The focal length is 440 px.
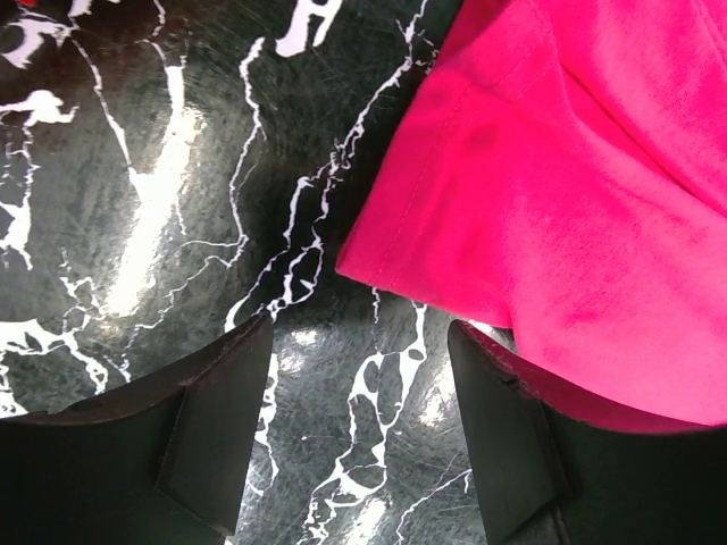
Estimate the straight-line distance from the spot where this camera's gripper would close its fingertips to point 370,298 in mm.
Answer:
22

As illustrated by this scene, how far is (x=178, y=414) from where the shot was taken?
0.259 feet

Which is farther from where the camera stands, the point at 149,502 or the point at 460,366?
the point at 460,366

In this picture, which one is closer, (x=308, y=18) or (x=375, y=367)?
(x=308, y=18)

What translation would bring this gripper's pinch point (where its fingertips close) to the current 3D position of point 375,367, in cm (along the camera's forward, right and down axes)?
(2.7, 0.6, 1.7)

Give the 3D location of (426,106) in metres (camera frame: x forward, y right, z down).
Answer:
(0.140, 0.019, -0.054)

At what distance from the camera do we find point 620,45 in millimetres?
142

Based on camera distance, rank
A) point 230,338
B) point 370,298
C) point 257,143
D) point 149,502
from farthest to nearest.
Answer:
point 370,298
point 257,143
point 230,338
point 149,502

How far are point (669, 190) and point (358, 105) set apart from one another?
113 mm

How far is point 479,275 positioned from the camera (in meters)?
0.155

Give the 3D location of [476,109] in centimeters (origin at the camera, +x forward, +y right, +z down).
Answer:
(13.9, 3.5, -5.3)

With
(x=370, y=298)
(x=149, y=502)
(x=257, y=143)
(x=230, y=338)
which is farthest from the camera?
(x=370, y=298)

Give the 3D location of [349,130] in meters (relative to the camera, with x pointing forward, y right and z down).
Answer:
(0.147, -0.005, -0.049)

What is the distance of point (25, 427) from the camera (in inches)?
1.71

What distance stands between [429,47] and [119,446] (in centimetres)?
13.9

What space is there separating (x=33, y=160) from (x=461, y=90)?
0.442 feet

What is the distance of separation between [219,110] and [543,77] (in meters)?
0.101

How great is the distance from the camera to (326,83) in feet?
0.464

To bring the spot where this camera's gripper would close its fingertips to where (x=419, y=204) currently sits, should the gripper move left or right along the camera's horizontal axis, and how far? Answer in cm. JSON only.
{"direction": "right", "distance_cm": 2.0}

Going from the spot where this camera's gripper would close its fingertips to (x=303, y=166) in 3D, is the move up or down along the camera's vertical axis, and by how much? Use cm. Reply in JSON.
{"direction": "up", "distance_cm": 5.6}

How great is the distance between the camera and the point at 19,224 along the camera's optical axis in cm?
14.1

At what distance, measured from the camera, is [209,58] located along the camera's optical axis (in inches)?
5.28

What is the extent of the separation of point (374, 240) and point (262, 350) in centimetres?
5.1

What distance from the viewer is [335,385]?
6.96 inches

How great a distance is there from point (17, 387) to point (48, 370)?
13mm

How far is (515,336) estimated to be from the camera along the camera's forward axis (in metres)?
0.166

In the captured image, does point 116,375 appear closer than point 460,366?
No
